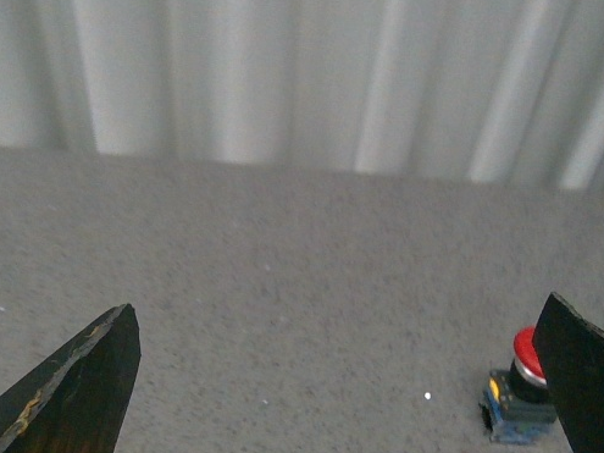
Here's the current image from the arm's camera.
Q1. Please compare the spot at 399,144 and the red-capped button at 520,391 and say which is nearer to the camera. Answer in a sentence.
A1. From the camera's viewpoint, the closer of the spot at 399,144 and the red-capped button at 520,391 is the red-capped button at 520,391.

Q2. Which object has the greater depth, the spot at 509,384 or the spot at 133,213? Answer in a sentence.
A2. Comparing the spot at 509,384 with the spot at 133,213, the object at greater depth is the spot at 133,213.

Q3. how much behind the spot at 20,360 is the spot at 78,230
A rough figure will do. Answer in a sentence.
A3. The extra depth of the spot at 78,230 over the spot at 20,360 is 0.13 metres.

